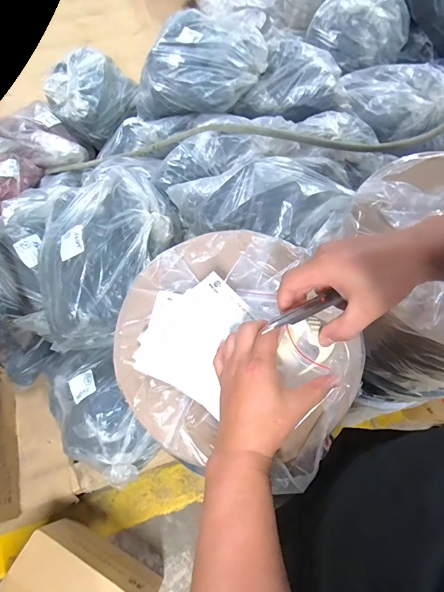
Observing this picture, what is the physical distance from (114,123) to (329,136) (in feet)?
2.654

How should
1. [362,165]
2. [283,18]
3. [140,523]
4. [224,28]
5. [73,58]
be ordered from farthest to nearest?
[283,18]
[73,58]
[224,28]
[140,523]
[362,165]

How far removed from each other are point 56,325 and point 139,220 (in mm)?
340

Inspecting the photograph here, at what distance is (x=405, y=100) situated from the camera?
0.953m

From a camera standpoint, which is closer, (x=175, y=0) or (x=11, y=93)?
(x=11, y=93)

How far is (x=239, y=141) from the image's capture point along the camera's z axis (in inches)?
36.30

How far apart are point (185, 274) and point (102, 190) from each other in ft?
1.526

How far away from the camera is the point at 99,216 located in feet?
2.869

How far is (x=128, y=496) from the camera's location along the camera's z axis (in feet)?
3.500

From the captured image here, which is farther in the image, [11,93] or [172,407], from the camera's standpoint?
[11,93]

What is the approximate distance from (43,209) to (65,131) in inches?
21.62

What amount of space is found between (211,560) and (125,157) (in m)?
1.142

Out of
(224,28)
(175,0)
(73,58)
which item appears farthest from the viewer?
(175,0)

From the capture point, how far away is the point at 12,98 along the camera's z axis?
1.523m

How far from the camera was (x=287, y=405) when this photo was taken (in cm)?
34.3

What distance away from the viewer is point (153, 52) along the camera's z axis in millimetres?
1169

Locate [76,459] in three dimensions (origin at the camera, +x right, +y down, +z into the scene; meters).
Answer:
(-0.397, 0.446, 0.991)

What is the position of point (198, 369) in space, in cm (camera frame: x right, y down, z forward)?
(-3.1, 9.5, 46.7)

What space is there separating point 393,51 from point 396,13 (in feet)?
0.347

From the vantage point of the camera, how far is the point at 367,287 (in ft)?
1.028

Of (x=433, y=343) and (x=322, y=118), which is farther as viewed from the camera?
(x=322, y=118)

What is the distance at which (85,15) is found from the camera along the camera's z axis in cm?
184.5

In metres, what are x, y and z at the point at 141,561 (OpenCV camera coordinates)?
(-0.223, 0.740, 1.012)
